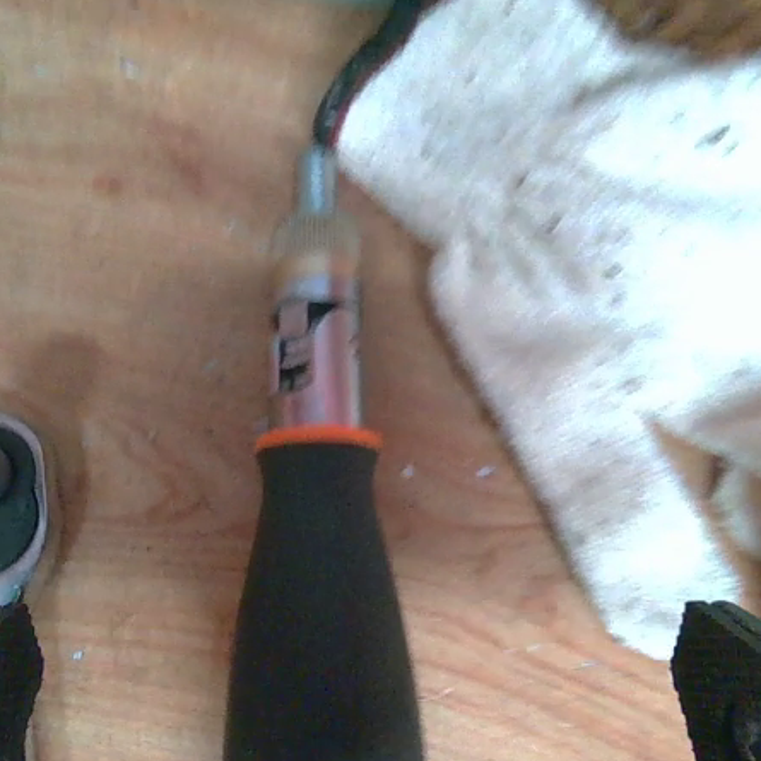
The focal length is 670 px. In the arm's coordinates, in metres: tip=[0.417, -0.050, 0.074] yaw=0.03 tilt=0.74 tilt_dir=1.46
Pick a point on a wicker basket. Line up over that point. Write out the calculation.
Wicker basket: pixel (712, 17)
Where the gripper would land: (339, 628)
Gap right in the picture: about 0.102 m
Gap up in the picture: about 0.154 m
Picture right, in the arm's axes = (cos(yaw), sin(yaw)) = (cos(0.03), sin(0.03)) = (1.000, 0.030)
Picture up, in the arm's axes = (-sin(yaw), cos(yaw)) = (-0.030, 1.000)
Move = gap right * picture right + gap up * picture up = 0.102 * (1.000, 0.030) + 0.154 * (-0.030, 1.000) = (0.097, 0.157) m
Target = tip + move = (0.417, -0.050) + (0.097, 0.157) = (0.514, 0.107) m
Distance to move = sqrt(0.097^2 + 0.157^2) = 0.185 m
Already lined up (within 0.02 m)? 0.185 >= 0.02, so no
